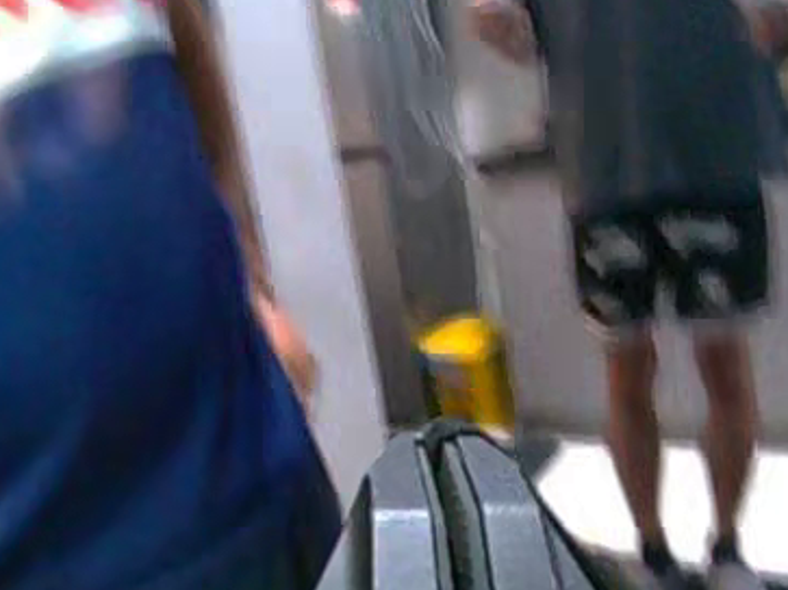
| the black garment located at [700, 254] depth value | 45.3 inches |
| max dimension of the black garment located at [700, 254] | 9.6 inches |
